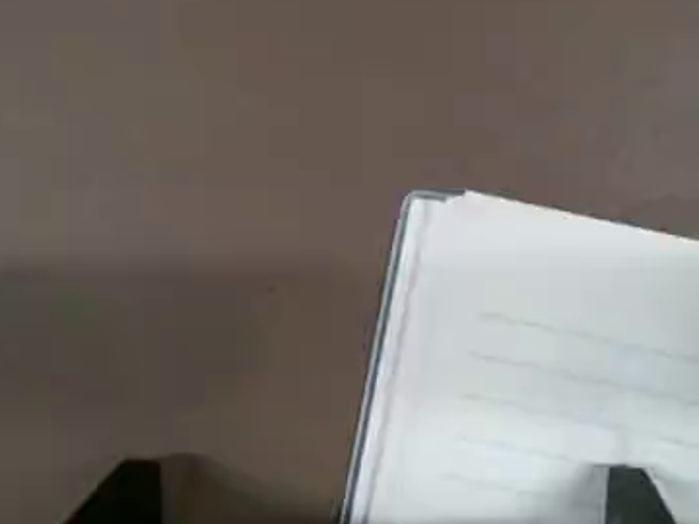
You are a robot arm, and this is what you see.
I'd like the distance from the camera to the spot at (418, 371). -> ~0.146 metres
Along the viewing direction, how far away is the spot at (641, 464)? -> ~0.139 metres
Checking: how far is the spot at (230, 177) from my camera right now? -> ~0.154 metres
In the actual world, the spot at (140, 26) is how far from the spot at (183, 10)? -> ~0.009 metres
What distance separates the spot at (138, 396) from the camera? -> ~0.158 metres
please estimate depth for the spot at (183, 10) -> ~0.154 metres
